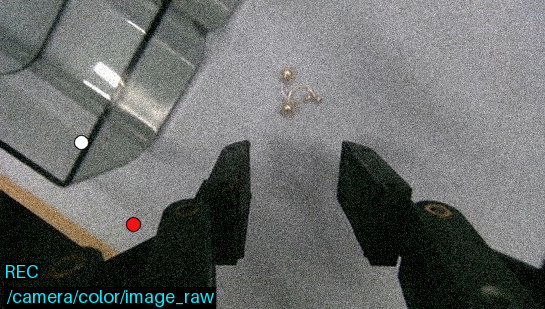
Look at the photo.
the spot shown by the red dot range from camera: 0.130 meters
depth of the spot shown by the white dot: 0.124 meters
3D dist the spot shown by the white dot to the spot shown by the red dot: 0.044 meters
